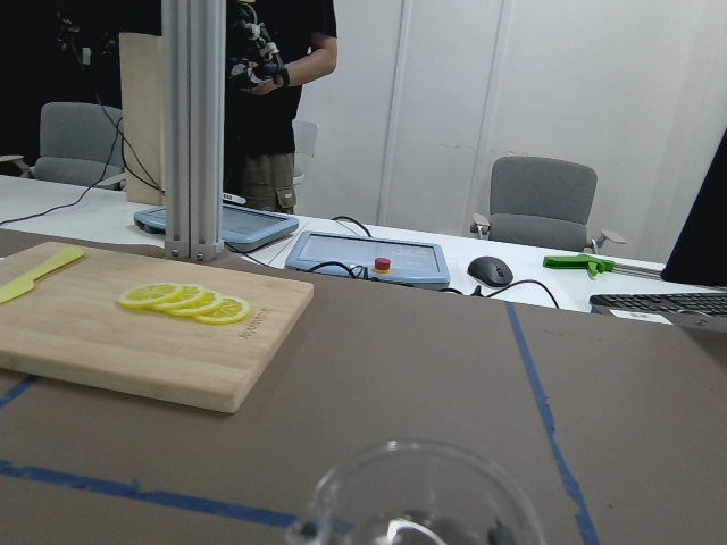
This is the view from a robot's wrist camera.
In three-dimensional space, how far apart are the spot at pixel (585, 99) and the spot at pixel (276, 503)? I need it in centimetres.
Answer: 248.1
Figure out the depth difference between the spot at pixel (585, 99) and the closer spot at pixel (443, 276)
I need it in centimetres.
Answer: 142.5
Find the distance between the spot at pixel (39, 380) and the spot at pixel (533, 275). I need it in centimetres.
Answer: 92.9
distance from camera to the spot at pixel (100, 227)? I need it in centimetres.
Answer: 110.0
